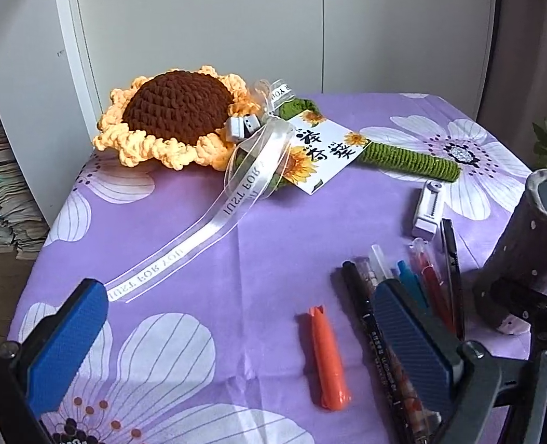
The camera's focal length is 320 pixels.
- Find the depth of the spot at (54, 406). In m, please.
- Maybe 0.063 metres.
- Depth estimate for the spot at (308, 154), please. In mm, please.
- About 299 millimetres.
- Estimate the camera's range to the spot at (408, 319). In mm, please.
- Around 91 millimetres.
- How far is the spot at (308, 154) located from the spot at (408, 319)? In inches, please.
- Approximately 9.0 inches.
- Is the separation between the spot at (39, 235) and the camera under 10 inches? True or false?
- false
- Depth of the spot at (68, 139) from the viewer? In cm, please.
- About 58.6 centimetres from the camera.
